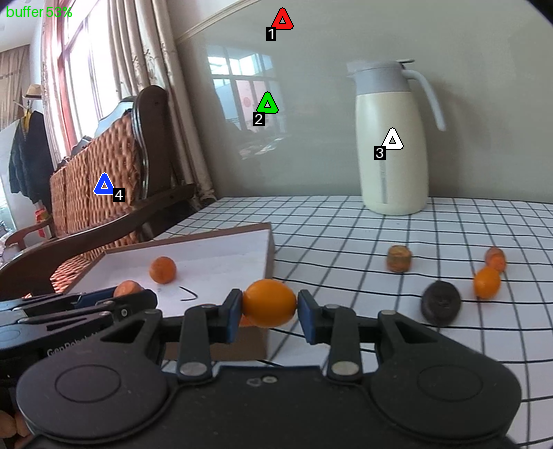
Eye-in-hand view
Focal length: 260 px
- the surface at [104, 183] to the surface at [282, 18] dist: 77.7 cm
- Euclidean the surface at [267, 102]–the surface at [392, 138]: 35.1 cm
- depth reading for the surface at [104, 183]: 77.2 cm
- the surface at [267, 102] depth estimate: 58.7 cm
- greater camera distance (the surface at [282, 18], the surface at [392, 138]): the surface at [282, 18]
